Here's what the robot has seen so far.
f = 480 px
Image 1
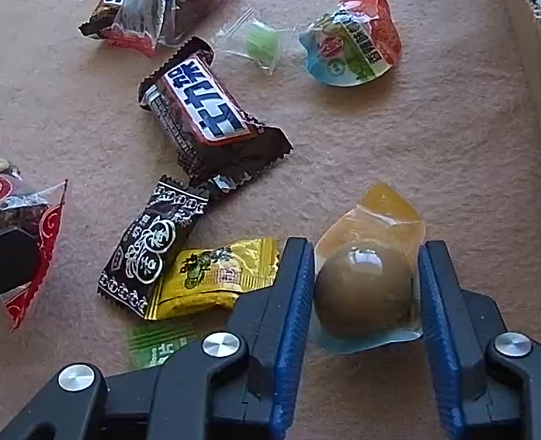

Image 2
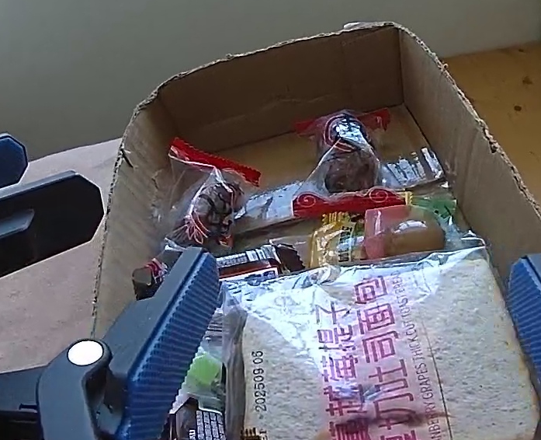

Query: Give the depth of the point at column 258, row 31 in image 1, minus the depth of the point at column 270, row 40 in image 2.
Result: -0.514 metres
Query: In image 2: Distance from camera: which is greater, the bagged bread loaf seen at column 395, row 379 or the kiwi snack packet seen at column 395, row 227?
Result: the kiwi snack packet
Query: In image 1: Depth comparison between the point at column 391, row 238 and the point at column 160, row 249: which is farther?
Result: the point at column 160, row 249
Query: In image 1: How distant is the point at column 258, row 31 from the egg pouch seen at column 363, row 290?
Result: around 0.131 metres
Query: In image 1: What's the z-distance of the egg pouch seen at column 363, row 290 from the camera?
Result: around 0.111 metres
